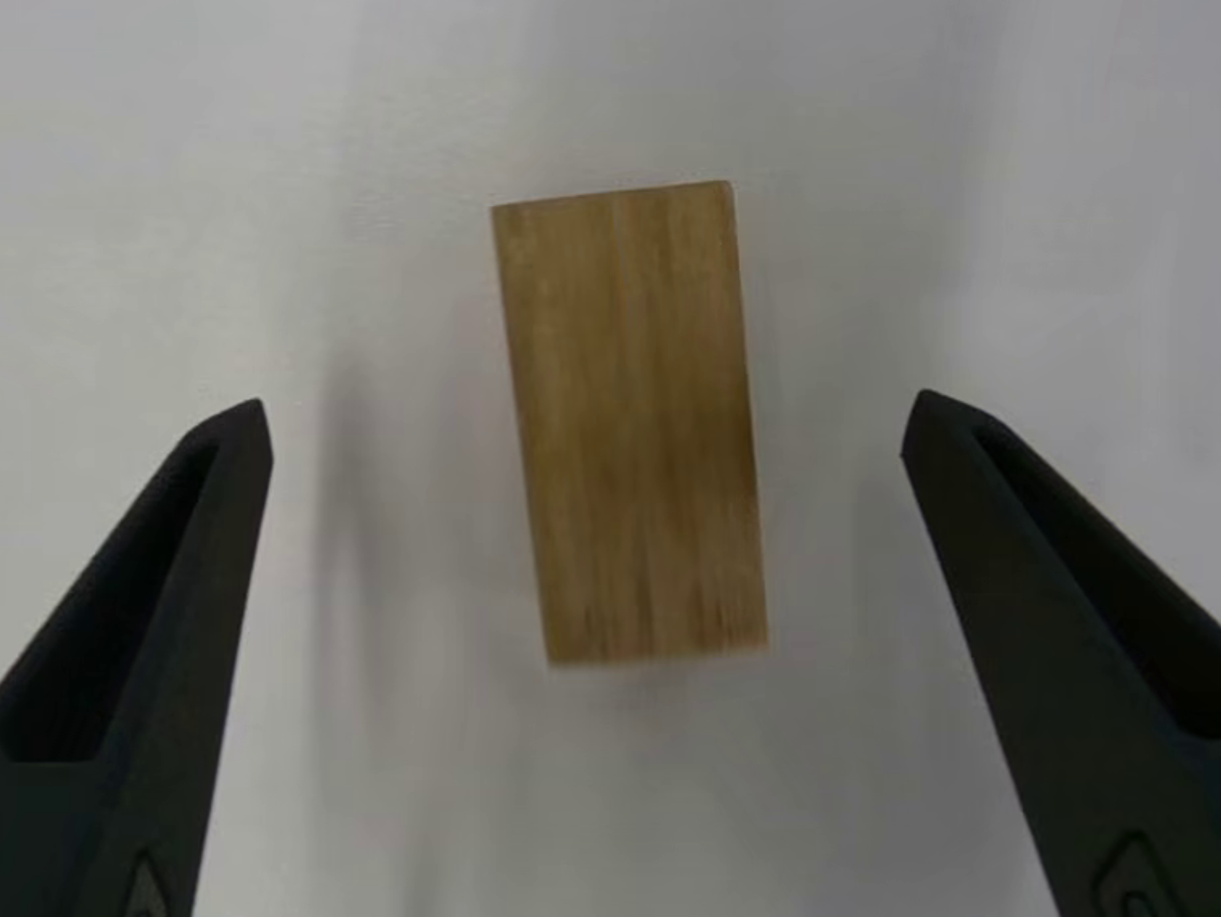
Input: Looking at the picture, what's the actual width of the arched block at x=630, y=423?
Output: Roughly 2.7 centimeters.
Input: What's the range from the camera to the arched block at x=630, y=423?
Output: Roughly 12.2 centimeters.
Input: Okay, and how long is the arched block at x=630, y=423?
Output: Roughly 5.6 centimeters.
